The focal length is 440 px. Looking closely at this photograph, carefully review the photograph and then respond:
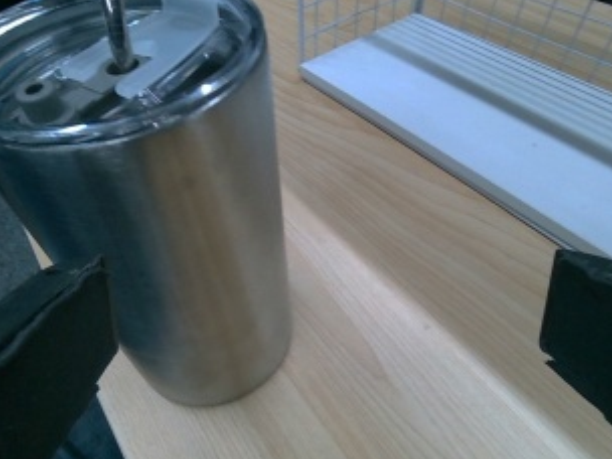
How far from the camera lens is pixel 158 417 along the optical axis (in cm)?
21.3

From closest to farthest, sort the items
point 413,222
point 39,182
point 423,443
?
point 39,182 → point 423,443 → point 413,222

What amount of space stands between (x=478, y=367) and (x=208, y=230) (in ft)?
0.542

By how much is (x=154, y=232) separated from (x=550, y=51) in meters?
0.431

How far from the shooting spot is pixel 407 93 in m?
0.361

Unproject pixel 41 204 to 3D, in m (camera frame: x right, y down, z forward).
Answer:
(-0.070, -0.007, 0.113)

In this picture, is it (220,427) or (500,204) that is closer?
(220,427)

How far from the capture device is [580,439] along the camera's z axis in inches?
7.99

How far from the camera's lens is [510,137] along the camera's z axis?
12.73 inches

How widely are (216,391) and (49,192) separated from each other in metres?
0.131

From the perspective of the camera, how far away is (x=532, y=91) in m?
0.360

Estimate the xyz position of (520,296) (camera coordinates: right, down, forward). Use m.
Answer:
(0.121, 0.038, 0.251)

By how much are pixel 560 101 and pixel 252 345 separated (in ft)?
1.029

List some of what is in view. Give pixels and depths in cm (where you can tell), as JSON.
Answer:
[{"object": "wire rack", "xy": [570, 51]}, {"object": "steel tumbler", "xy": [168, 220], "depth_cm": 12.2}]

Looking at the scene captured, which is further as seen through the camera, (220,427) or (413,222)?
(413,222)

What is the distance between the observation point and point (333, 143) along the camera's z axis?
0.341 metres

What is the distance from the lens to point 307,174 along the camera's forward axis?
321 mm

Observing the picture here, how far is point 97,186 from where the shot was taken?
107 mm
